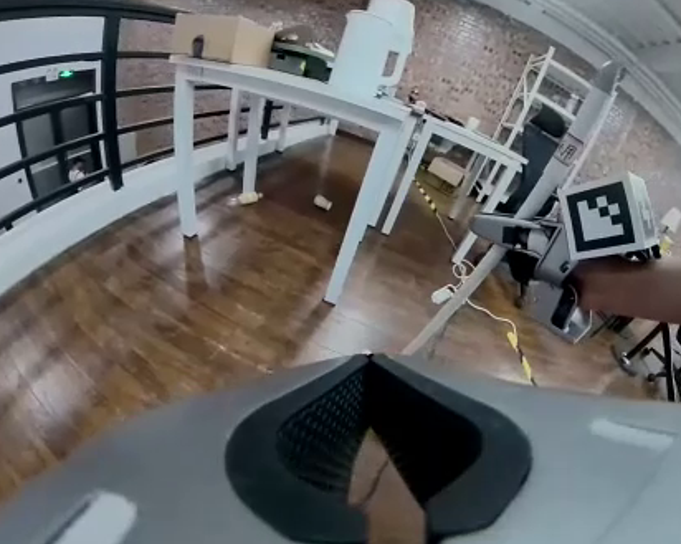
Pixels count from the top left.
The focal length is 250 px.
### Relative to the camera, is point <481, 48> farther off than point <185, 48>? Return JSON.
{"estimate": true}

### What distance is there between point <485, 60> and point <185, 48>, in metres? Return JSON.
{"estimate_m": 3.39}

### What's the depth of point <551, 136> in this frame, in metres? Return JSON.
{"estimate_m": 1.24}

### How do point <397, 348> and point <485, 60> compare, which is closer to the camera? Return JSON.
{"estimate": "point <397, 348>"}

